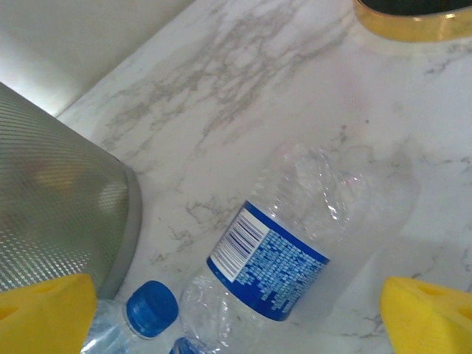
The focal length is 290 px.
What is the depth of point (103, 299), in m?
0.246
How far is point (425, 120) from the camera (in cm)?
18.4
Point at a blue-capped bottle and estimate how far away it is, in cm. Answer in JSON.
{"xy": [302, 206], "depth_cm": 14.6}
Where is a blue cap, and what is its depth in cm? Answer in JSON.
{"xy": [151, 307], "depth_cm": 18.1}
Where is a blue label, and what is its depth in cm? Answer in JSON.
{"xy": [259, 261], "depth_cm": 14.2}
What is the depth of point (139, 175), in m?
0.315
